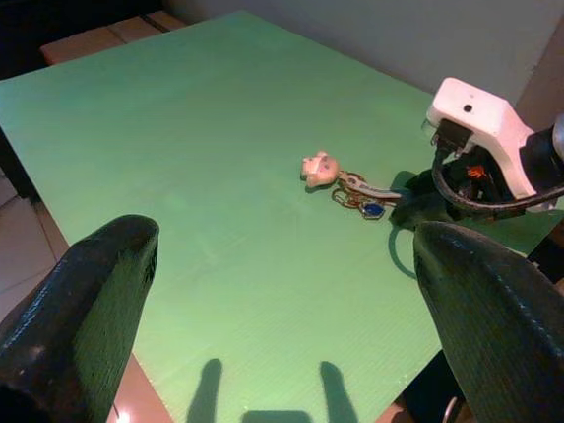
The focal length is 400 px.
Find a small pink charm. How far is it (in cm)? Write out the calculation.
Location: (320, 170)
Edges: (304, 176), (337, 162)
Apparent size = sqrt((337 - 304)**2 + (176 - 162)**2) = 36 px
Actual size ~ 3.5 cm
Distance from the camera = focal length * actual size / apparent size = 400 * 3.5 / 36 = 38.9 cm
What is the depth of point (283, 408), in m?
0.258
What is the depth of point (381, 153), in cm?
43.7
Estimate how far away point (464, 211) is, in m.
0.296
